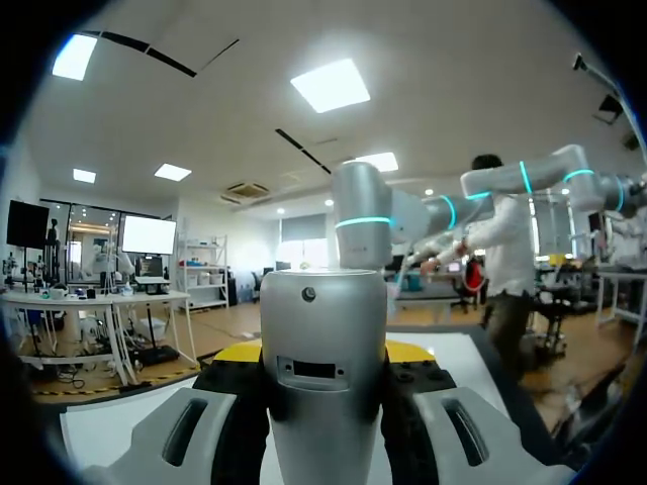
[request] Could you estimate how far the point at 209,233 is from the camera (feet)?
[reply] 15.2ft
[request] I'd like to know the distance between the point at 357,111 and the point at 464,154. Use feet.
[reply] 6.3ft
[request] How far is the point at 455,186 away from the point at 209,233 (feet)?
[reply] 18.6ft
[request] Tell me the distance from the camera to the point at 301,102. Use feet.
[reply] 6.0ft
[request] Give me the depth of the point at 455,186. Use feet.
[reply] 12.3ft
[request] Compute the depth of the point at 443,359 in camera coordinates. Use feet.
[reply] 1.4ft
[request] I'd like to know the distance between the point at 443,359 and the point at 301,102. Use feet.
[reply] 7.7ft
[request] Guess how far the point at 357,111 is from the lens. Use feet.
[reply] 6.6ft
